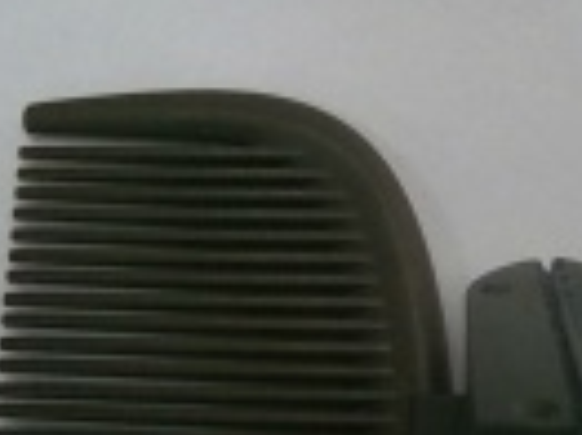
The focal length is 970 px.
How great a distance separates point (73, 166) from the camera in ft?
0.41

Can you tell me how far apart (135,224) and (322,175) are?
0.02 m

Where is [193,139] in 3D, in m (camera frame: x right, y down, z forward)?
(-0.011, -0.009, 0.122)

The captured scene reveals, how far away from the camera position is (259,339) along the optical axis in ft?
0.36

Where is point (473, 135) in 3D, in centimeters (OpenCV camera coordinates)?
(2.3, -1.0, 11.9)

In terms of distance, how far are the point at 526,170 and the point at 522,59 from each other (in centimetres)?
1.5

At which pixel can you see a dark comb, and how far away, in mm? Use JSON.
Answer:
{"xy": [188, 432], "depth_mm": 109}

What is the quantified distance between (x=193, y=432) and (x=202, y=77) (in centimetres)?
4.5

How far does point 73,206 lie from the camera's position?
0.12m

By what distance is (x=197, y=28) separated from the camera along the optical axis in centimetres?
12.9

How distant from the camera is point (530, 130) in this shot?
0.12 m

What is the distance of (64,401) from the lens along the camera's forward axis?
113 millimetres

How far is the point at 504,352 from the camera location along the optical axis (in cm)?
8.1

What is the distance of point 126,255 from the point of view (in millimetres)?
118

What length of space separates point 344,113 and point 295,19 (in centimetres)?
1.5
